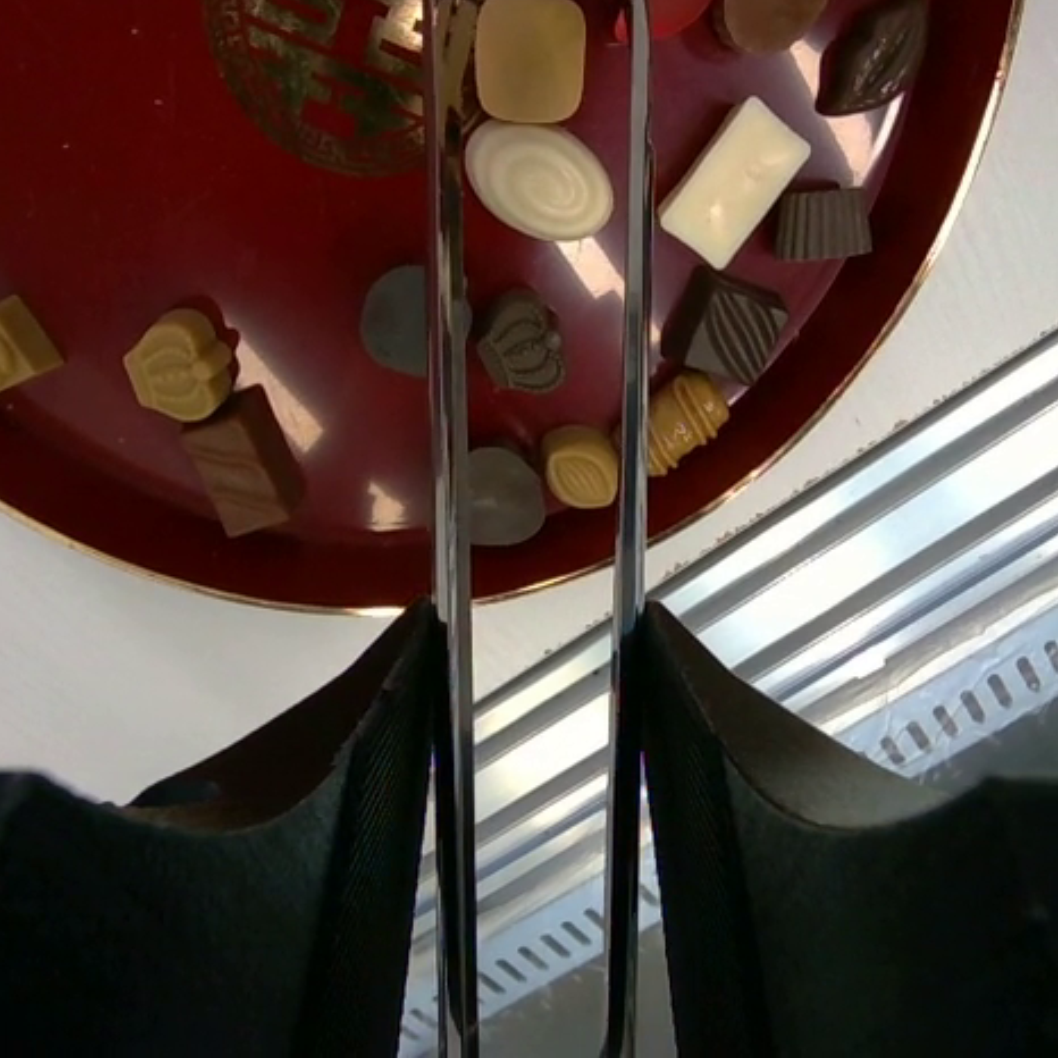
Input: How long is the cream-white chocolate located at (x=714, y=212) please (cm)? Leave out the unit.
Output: 3.6
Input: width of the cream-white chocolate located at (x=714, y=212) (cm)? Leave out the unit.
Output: 2.1
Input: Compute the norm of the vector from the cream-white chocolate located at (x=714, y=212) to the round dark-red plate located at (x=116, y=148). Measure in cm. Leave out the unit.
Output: 14.7
